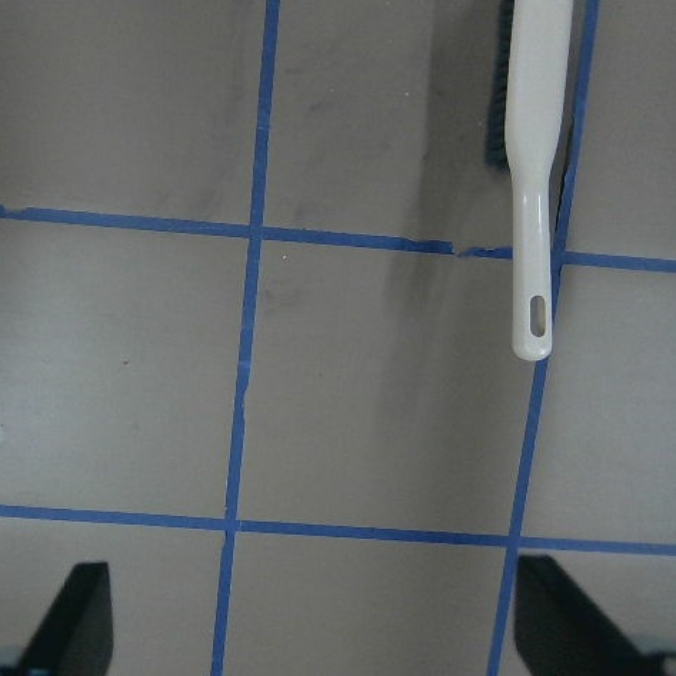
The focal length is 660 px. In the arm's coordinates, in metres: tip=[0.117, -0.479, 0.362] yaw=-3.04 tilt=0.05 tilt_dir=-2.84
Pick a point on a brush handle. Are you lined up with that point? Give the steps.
Brush handle: pixel (542, 160)
Where the gripper would land: (258, 365)
Error right in the picture ≈ 0.194 m
Error up in the picture ≈ 0.144 m
Picture right, in the arm's axes = (cos(yaw), sin(yaw)) = (cos(-3.04), sin(-3.04)) = (-0.995, -0.101)
Picture up, in the arm's axes = (-sin(yaw), cos(yaw)) = (0.101, -0.995)
Move = error right × picture right + error up × picture up = 0.194 × (-0.995, -0.101) + 0.144 × (0.101, -0.995) = (-0.178, -0.163) m
Goal = tip + move = (0.117, -0.479) + (-0.178, -0.163) = (-0.061, -0.642) m
Length of the move = √((-0.178)² + (-0.163)²) = 0.241 m
Lined up (within 0.02 m)? 0.241 ≥ 0.02, so no
